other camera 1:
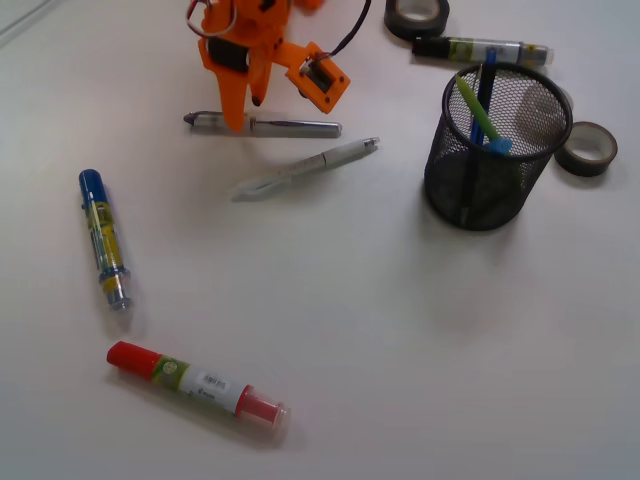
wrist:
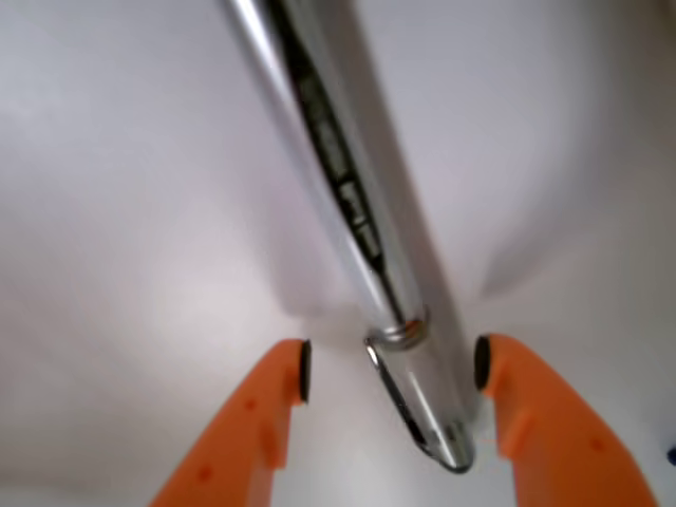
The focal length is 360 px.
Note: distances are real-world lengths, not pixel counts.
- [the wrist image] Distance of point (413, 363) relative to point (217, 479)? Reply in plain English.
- That's roughly 2.6 inches.
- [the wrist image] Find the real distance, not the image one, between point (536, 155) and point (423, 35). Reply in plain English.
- Best guess: 1.8 inches.
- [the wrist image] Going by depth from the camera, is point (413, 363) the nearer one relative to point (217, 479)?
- No
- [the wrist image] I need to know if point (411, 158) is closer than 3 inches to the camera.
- No
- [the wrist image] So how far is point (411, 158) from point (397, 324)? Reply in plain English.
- Somewhere around 1.9 inches.
